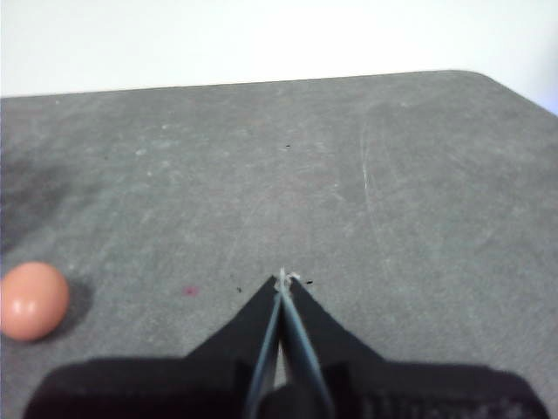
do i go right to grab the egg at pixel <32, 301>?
no
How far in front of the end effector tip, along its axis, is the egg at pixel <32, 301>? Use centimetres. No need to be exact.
9 cm
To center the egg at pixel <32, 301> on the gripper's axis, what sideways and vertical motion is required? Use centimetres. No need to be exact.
16 cm left and 7 cm down
